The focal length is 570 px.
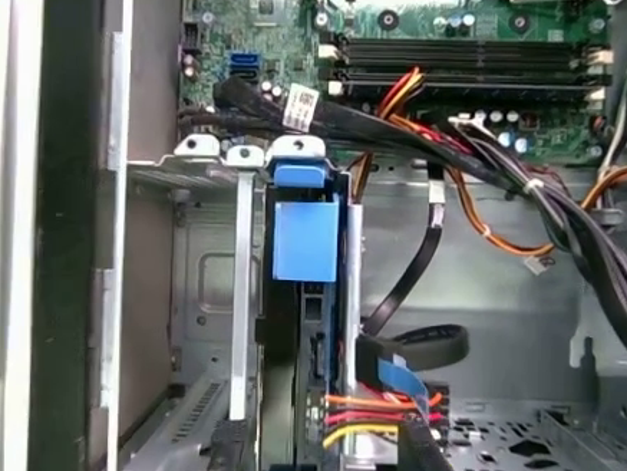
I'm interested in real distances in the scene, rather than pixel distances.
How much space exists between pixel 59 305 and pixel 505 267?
0.259 meters

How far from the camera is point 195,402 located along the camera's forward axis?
292 mm

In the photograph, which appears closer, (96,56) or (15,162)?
(96,56)

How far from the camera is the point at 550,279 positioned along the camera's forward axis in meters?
0.346

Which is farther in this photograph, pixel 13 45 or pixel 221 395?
pixel 13 45

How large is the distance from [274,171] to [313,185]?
0.016 m

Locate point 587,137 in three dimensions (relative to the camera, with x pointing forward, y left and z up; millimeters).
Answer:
(327, -155, 56)

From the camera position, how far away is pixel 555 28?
1.071ft

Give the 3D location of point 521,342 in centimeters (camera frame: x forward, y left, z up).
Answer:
(34.7, -12.4, -6.4)

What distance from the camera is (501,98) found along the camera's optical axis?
316 mm

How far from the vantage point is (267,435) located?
195mm

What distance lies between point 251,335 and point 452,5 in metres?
0.234

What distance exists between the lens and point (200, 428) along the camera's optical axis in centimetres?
25.4

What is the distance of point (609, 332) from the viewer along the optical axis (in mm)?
286

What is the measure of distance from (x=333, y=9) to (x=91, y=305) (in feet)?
0.754

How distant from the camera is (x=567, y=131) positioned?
1.075 ft

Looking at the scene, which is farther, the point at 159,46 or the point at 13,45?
the point at 13,45

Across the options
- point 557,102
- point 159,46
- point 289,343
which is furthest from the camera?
point 557,102

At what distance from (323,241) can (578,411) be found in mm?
240

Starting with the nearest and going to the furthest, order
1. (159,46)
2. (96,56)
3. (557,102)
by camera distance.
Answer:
(96,56), (159,46), (557,102)

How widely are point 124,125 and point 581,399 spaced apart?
306 mm

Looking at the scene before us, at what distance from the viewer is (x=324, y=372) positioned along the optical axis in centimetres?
19.5

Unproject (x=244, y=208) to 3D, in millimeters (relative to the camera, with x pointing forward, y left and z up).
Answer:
(192, 23, 9)
